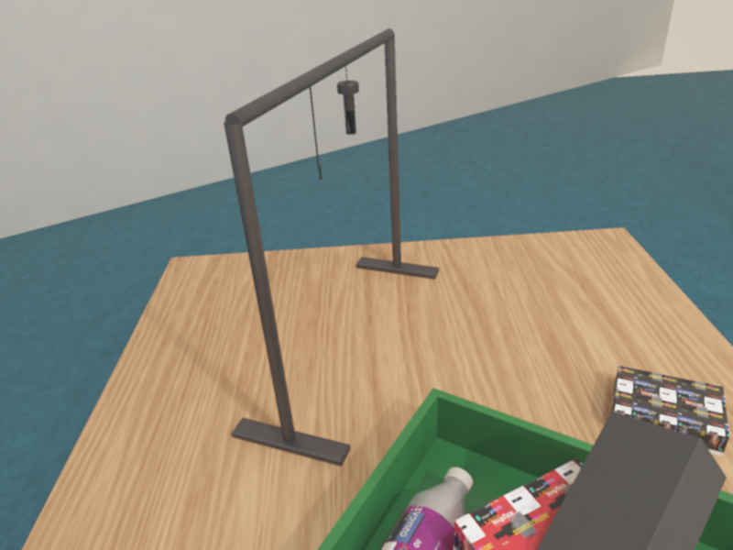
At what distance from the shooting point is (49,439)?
167.0 cm

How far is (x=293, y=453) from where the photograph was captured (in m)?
0.744

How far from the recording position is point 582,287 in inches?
40.76

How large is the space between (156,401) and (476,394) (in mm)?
466

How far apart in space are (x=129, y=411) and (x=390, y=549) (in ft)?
1.513

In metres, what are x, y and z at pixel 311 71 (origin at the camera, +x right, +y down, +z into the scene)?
(-0.063, -0.236, 0.667)

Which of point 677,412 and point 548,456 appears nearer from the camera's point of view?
point 548,456

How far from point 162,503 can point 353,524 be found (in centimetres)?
25.8

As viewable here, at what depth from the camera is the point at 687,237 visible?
2.451m

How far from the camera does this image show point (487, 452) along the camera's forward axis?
71.6 centimetres

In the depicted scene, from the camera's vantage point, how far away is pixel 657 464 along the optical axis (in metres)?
0.475

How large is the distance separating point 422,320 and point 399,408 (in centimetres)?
21.0

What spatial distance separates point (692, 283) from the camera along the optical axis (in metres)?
2.158

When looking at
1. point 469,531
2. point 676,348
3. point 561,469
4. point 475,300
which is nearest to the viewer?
point 469,531

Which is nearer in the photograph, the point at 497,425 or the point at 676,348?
the point at 497,425

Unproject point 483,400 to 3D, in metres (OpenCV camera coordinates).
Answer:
(0.164, 0.175, 0.810)

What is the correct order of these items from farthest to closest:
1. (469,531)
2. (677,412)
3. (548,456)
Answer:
(677,412), (548,456), (469,531)

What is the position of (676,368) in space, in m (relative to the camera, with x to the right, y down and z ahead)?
(0.452, 0.137, 0.842)

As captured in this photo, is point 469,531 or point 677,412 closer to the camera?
point 469,531

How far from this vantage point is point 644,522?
0.451m

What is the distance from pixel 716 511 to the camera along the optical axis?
581mm

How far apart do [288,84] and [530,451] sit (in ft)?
1.634

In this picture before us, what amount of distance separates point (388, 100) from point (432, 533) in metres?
0.658
